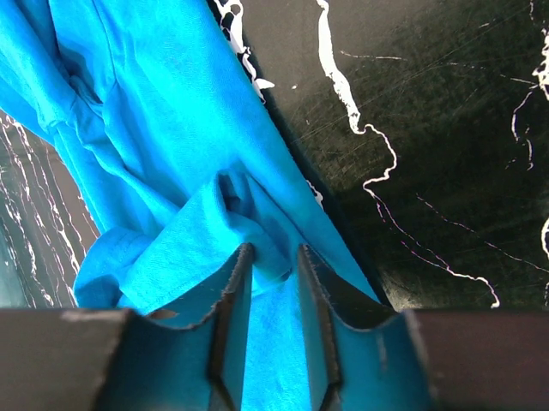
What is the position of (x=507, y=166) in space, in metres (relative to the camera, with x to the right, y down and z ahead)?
(0.071, -0.013, 0.103)

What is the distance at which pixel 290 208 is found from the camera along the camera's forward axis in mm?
147

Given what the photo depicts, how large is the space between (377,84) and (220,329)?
0.324ft

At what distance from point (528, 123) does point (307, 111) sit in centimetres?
7.7

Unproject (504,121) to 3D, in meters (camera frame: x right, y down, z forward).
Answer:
(0.069, -0.027, 0.101)

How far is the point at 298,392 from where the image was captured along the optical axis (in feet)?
0.519

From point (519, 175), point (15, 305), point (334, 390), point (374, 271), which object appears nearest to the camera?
point (334, 390)

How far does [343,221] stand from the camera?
144 millimetres

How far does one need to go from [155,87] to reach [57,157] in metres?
0.199

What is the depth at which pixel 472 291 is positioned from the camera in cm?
11.9

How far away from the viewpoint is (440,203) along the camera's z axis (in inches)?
4.66

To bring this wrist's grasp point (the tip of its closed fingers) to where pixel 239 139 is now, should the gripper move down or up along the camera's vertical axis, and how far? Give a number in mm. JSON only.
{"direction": "up", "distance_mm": 51}

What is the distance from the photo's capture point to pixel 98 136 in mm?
217

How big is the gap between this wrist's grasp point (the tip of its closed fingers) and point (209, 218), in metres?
0.036

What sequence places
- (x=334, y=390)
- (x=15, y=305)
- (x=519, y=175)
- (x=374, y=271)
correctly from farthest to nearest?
(x=15, y=305), (x=374, y=271), (x=519, y=175), (x=334, y=390)

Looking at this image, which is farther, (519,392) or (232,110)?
(232,110)

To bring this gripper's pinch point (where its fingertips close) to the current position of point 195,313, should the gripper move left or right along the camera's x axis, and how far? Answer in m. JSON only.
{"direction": "left", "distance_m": 0.017}

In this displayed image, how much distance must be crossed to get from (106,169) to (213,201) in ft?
0.326

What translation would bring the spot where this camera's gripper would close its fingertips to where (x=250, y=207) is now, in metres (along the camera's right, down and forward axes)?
(-0.011, -0.020, 0.010)

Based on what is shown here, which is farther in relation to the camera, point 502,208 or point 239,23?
point 239,23

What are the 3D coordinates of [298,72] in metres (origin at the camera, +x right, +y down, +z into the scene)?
(0.008, -0.057, 0.140)

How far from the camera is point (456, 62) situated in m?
0.105

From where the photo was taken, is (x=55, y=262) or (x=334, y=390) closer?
(x=334, y=390)

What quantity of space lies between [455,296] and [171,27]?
17.6 centimetres

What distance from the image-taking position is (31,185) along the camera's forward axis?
0.389 m

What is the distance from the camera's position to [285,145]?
0.486 feet
